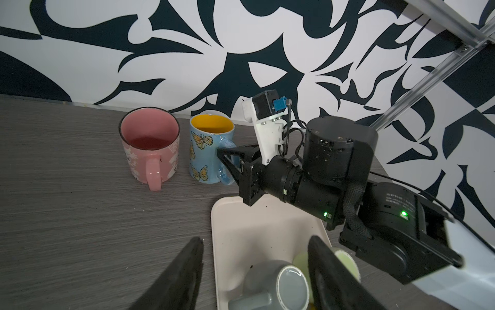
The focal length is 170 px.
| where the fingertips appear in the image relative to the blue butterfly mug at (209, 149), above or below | below |
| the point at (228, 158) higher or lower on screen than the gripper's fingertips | higher |
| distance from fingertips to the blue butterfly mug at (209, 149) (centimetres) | 22.0 |
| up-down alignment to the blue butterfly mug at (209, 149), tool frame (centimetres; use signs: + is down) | 4.7 |
